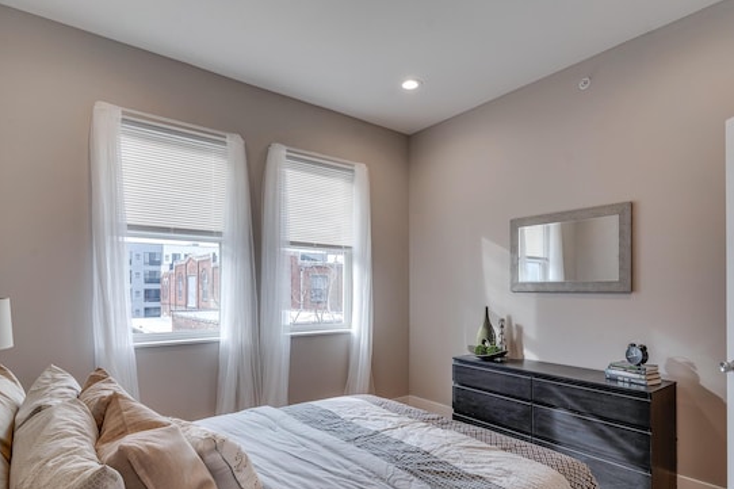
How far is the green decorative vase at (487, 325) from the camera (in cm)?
361.5
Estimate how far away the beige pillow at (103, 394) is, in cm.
160.4
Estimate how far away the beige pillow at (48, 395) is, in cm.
155.6
